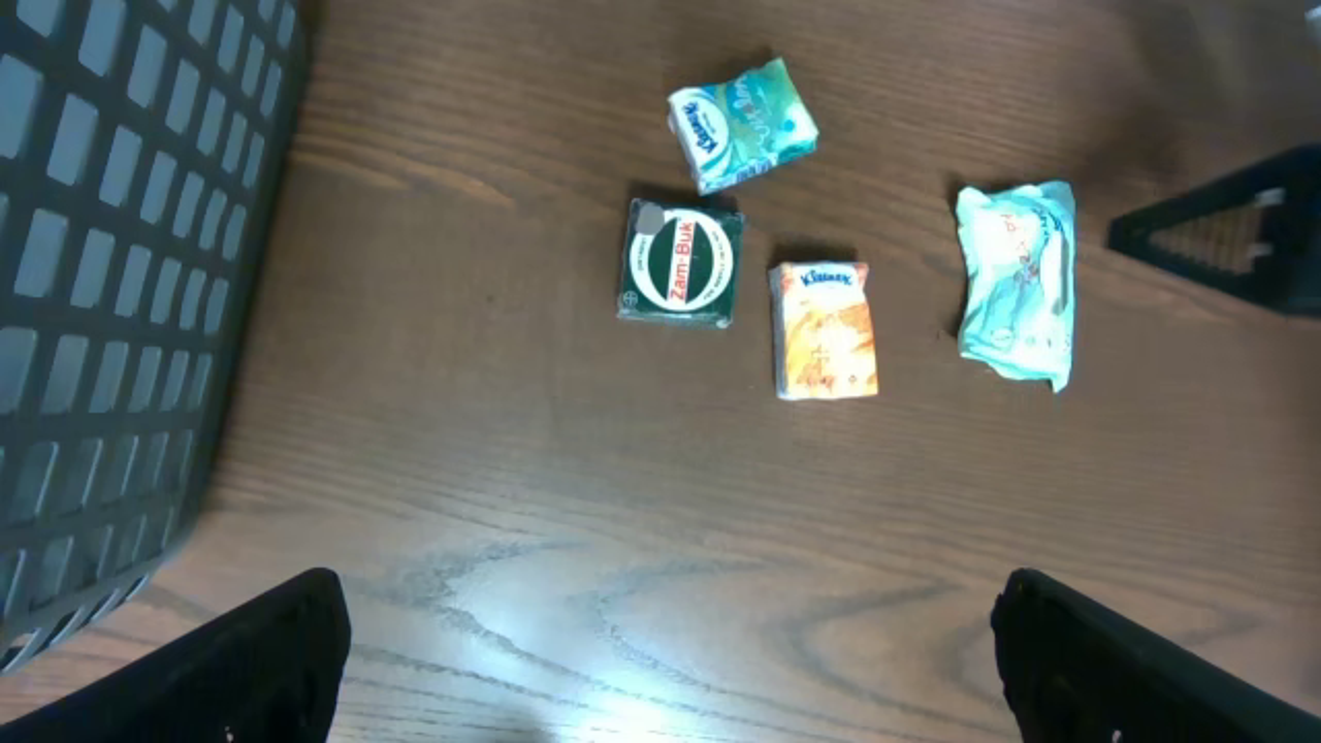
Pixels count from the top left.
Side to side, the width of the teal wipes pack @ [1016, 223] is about five centimetres.
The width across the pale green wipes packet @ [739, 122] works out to seven centimetres.
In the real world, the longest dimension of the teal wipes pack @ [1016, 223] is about eleven centimetres.
